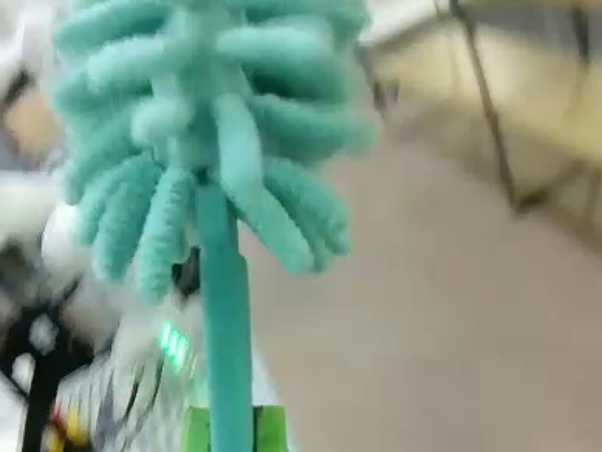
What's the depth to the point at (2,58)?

77.5cm

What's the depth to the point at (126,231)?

10.9cm

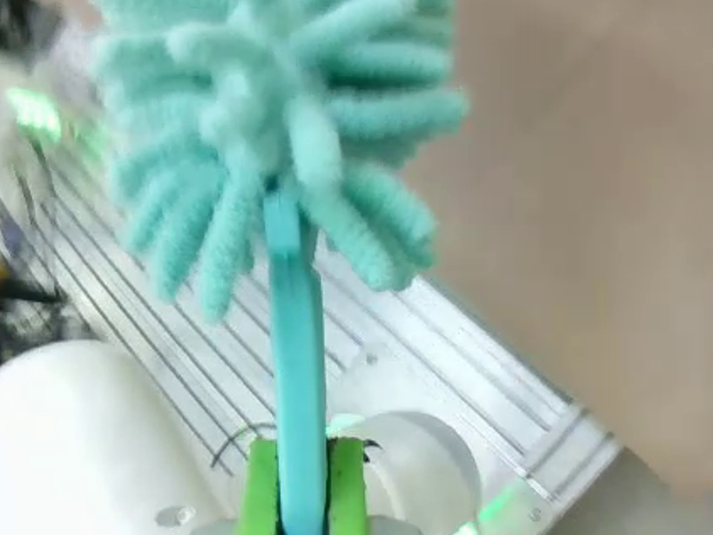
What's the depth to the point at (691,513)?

97.0cm

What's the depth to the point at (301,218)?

11.0cm

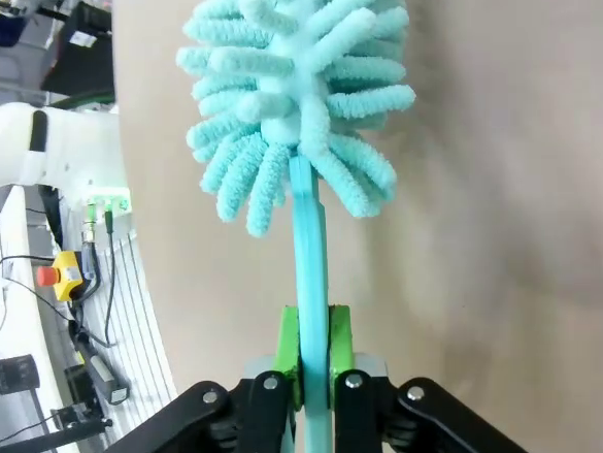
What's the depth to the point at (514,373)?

16.5cm

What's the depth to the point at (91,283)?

62.7cm

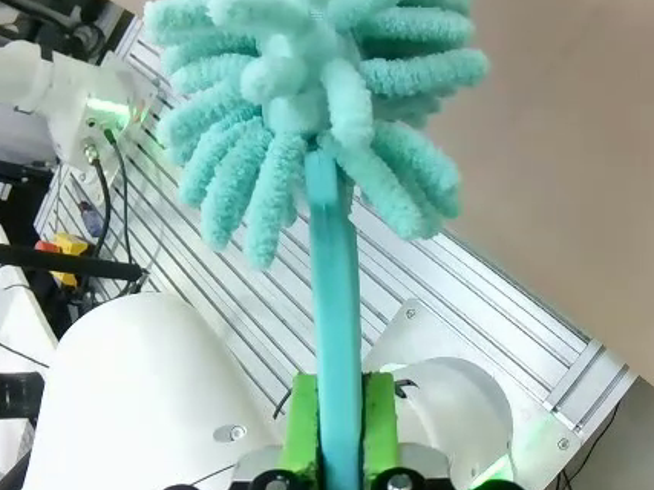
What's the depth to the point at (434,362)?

53.8cm

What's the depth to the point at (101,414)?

24.5cm

